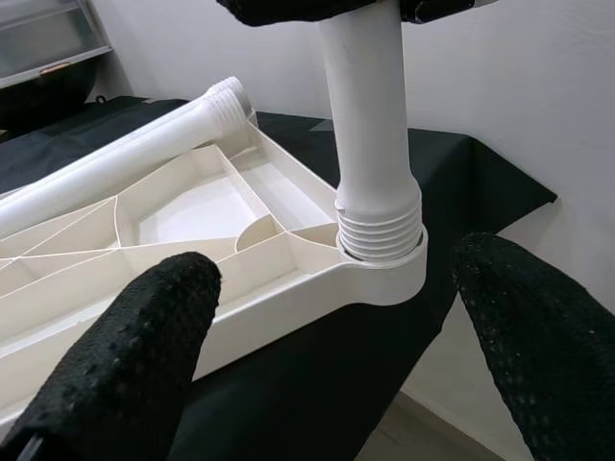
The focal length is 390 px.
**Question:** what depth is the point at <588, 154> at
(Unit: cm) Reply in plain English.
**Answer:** Along the camera's viewing axis, the point at <588, 154> is 33.9 centimetres out.

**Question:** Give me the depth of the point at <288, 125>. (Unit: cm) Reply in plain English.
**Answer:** The point at <288, 125> sits 53.2 centimetres from the camera.

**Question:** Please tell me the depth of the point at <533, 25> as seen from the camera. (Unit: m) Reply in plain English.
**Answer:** The camera is separated from the point at <533, 25> by 0.316 metres.

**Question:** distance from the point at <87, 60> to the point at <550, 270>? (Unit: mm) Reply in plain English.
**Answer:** The Euclidean distance from the point at <87, 60> to the point at <550, 270> measures 1041 millimetres.

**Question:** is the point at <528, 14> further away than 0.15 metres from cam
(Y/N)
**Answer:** Y

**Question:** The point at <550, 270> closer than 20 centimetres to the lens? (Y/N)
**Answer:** Y

